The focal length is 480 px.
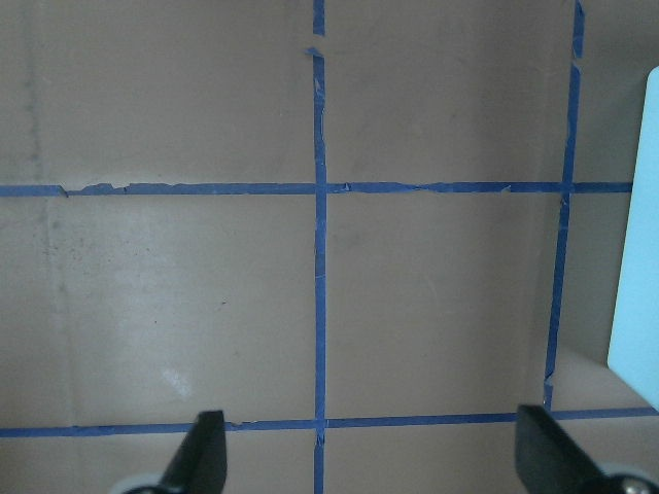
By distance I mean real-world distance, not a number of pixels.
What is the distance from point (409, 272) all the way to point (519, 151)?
0.507 feet

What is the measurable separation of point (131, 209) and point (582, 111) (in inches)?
16.97

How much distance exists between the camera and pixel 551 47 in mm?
435

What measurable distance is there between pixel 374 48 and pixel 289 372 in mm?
318

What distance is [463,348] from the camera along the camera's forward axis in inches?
19.06

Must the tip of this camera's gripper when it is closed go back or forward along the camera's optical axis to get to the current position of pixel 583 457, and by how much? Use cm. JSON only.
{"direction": "back", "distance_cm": 4.6}

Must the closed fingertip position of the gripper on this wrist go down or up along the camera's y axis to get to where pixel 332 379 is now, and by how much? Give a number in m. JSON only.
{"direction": "down", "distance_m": 0.077}

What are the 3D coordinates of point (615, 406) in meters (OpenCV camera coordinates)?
(0.300, 0.174, 0.508)

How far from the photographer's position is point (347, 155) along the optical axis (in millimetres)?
441

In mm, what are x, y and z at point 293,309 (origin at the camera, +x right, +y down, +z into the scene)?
(-41, 64, 466)

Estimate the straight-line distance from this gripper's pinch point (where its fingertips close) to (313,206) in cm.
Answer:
30.6

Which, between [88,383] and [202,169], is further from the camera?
[88,383]

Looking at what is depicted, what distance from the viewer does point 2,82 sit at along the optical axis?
41.2cm

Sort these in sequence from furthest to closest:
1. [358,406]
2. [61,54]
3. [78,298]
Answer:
[358,406]
[78,298]
[61,54]

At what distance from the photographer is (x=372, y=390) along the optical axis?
19.17 inches

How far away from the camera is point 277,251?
1.490 feet

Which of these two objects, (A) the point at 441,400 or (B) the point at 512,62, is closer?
(B) the point at 512,62

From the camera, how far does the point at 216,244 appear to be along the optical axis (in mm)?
449

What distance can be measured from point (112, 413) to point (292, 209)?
0.273 metres

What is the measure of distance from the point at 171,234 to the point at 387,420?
0.943 ft

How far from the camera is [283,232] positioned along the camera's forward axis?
0.451m

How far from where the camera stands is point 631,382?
45.6cm

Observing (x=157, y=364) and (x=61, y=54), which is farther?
(x=157, y=364)

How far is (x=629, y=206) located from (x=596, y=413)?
223mm

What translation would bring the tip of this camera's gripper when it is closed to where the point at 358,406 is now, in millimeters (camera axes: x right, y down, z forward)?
(13, 107, 329)

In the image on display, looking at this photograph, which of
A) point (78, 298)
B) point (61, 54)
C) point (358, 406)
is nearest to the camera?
point (61, 54)

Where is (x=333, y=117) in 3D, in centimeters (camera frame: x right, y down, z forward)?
(-0.2, -11.5, 43.5)
